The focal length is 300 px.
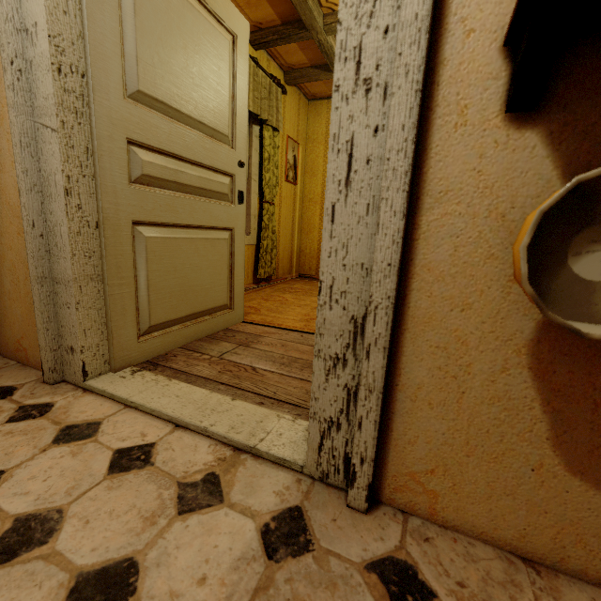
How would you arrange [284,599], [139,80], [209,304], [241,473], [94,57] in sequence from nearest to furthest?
[284,599]
[241,473]
[94,57]
[139,80]
[209,304]

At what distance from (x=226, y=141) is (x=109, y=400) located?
5.53 feet

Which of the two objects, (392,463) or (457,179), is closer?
(457,179)

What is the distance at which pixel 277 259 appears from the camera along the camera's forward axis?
4.70 meters

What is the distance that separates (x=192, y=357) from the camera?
179 centimetres

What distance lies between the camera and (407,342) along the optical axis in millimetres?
768

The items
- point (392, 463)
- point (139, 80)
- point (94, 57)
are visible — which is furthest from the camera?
point (139, 80)

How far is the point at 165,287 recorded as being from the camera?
5.55ft

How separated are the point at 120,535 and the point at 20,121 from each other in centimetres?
149

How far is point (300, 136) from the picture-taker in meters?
4.86

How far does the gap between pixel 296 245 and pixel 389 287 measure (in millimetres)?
4665

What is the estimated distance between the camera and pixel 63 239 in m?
1.25

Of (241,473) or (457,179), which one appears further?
(241,473)

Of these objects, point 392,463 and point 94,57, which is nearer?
point 392,463

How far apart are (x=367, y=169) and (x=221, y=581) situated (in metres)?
0.99

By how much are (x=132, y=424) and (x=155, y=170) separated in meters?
1.20

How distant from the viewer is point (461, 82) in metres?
0.63

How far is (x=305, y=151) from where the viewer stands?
200 inches

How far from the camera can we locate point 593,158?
570 mm

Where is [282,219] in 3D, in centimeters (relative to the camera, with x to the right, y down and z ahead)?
(-28, -126, 466)

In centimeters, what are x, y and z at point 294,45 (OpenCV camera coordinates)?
(-7, -301, 354)

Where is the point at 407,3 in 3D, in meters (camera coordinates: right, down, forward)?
(0.21, -0.59, 0.60)

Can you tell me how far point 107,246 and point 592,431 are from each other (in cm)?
174
